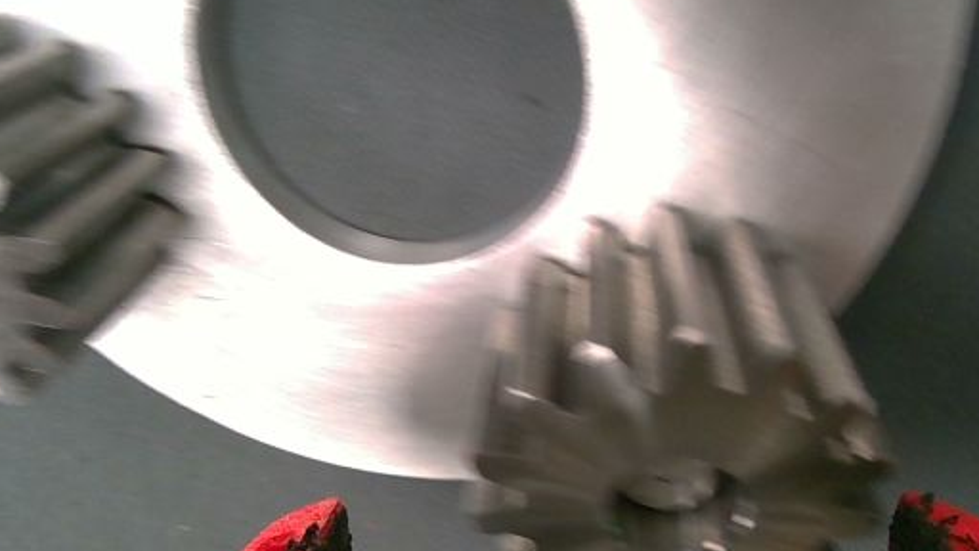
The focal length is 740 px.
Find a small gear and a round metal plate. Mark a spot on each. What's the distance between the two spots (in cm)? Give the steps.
Small gear: pixel (679, 456), depth ≈ 8.4 cm
Round metal plate: pixel (773, 22), depth ≈ 8.6 cm
Gap in the image plane ≈ 5.2 cm
Depth gap = 8.6 - 8.4 = 0.2 cm
Total distance = √(gap in the image plane² + depth gap²) = √(5.2² + 0.2²) = 5.2 cm
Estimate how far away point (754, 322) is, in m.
0.083
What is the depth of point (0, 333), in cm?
8.3
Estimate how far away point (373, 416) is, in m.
0.120
